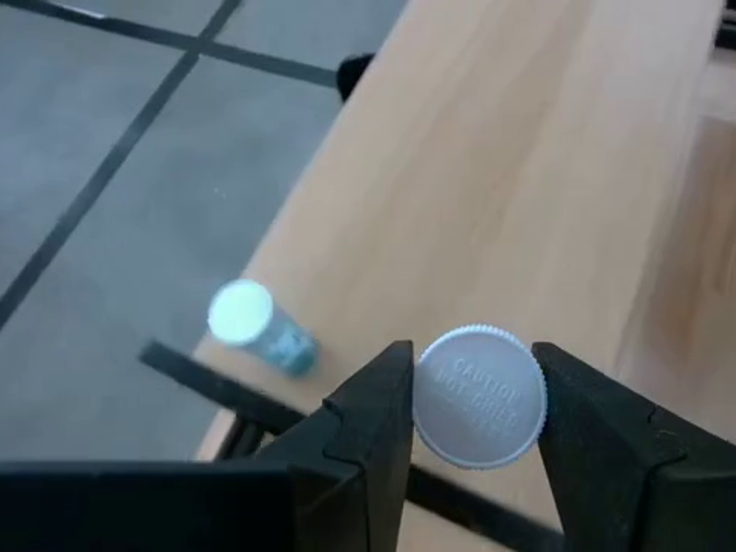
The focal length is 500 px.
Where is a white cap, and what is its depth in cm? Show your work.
Pixel: (479, 393)
Edges: (479, 325), (479, 468)
Size in pixels = 468 - 325 = 143 px
Real size: about 2.5 cm
Depth = focal length * real size / size in pixels = 500 * 2.5 / 143 = 8.7 cm
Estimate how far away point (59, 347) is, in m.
1.32
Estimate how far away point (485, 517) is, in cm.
17.6
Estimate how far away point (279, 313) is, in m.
0.20
